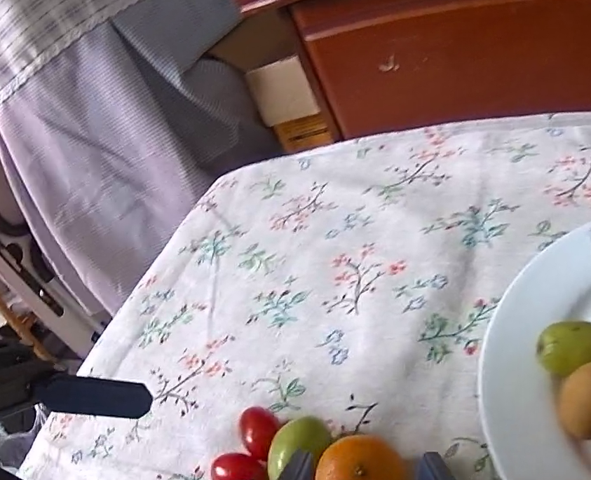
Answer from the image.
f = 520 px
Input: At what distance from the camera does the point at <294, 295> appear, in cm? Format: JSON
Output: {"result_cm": 31.8}
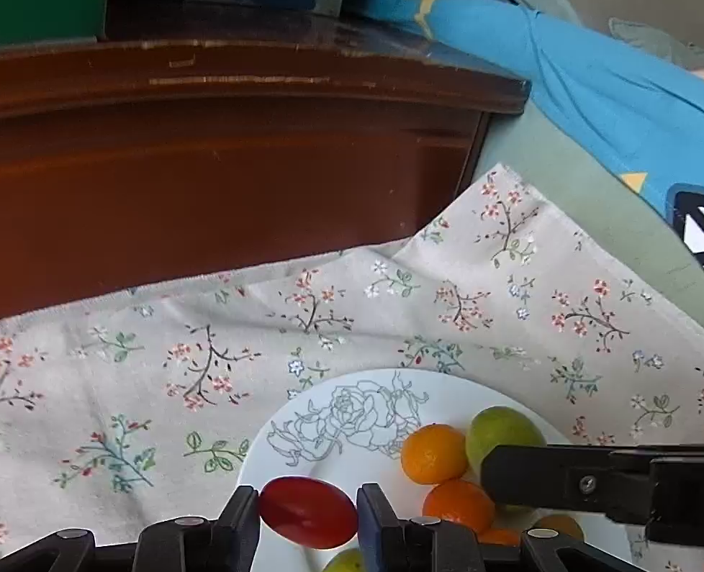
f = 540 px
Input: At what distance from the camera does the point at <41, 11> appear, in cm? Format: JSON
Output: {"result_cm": 18.4}
